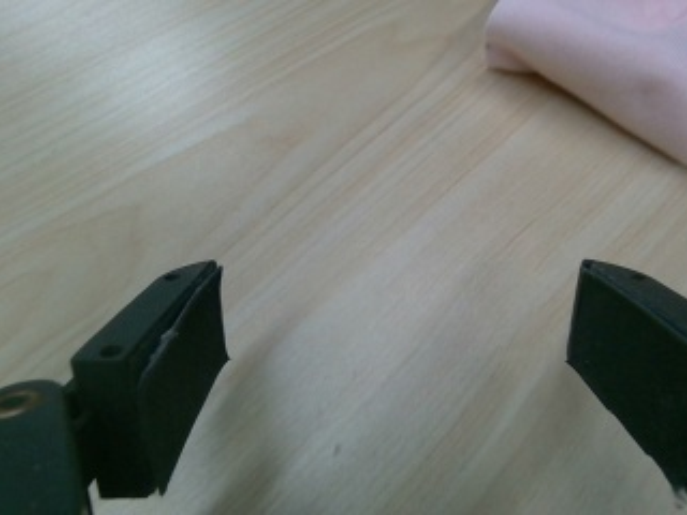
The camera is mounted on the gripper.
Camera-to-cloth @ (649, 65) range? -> Around 14.1 cm.
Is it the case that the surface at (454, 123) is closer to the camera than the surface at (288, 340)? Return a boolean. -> false
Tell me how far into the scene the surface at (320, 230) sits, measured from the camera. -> 13.9 cm or so.
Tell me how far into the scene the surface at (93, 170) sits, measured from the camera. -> Maybe 15.0 cm.
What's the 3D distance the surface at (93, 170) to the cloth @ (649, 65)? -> roughly 17.8 cm
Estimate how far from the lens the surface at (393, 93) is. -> The depth is 16.8 cm.
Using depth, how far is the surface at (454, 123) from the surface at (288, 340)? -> 9.4 cm
